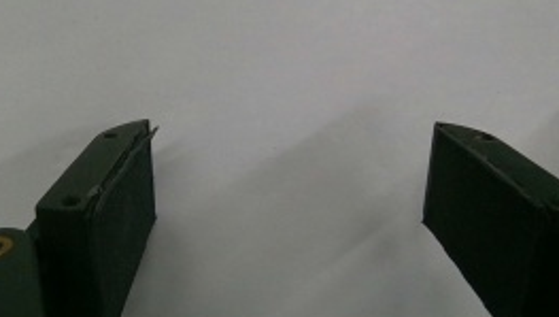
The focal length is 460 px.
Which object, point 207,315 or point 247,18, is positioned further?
point 247,18

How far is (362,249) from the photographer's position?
0.115m

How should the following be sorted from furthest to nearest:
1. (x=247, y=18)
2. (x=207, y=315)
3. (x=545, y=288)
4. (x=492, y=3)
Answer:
(x=492, y=3), (x=247, y=18), (x=207, y=315), (x=545, y=288)

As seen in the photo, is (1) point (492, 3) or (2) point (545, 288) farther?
(1) point (492, 3)

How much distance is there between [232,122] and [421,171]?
0.052 metres

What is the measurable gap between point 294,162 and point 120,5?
0.063 m

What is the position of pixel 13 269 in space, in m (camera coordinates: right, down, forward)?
(-0.035, 0.015, 0.060)

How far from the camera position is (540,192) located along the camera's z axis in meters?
0.073

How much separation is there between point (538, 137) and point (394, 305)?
66 millimetres

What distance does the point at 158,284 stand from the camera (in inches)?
4.05

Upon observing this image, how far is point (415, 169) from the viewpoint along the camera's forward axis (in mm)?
124

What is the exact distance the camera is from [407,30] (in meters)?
0.137

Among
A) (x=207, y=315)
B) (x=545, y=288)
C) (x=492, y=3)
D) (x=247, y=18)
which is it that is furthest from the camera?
(x=492, y=3)

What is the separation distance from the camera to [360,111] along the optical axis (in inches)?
4.95

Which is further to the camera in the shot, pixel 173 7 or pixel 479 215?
pixel 173 7

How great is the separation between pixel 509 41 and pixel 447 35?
2.1 cm

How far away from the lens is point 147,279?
10.3 cm

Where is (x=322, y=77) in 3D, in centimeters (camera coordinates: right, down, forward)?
(1.1, -2.2, 12.6)

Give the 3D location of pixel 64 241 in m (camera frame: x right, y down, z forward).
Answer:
(-0.030, 0.012, 0.064)

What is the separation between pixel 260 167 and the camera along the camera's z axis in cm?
11.5

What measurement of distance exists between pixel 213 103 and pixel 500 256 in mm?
72

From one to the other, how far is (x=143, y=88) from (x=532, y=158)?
0.354 feet

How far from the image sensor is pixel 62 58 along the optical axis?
112mm
